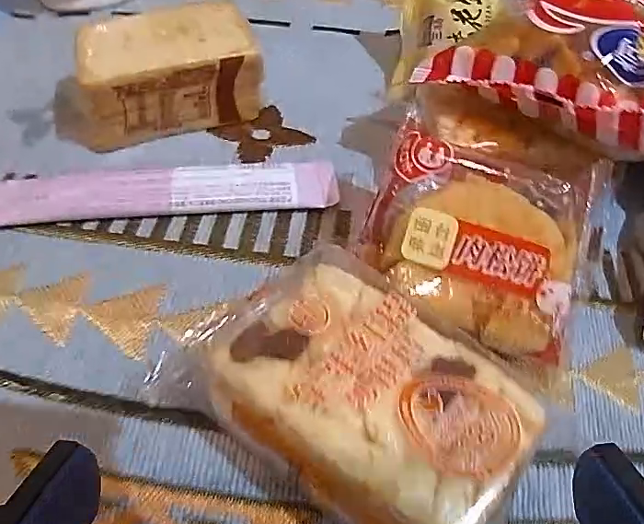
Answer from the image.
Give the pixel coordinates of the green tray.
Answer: not found
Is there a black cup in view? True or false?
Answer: false
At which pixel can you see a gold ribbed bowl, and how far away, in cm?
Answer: not in view
